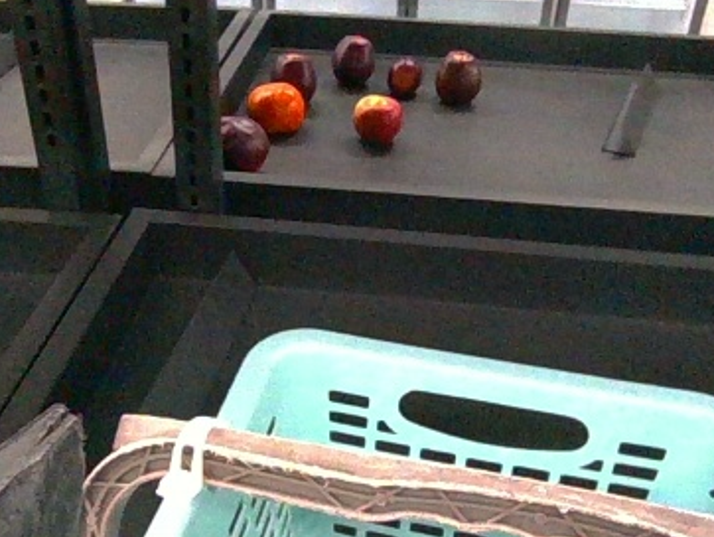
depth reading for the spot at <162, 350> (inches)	29
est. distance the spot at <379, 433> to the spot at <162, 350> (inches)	13
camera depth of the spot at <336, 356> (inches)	18
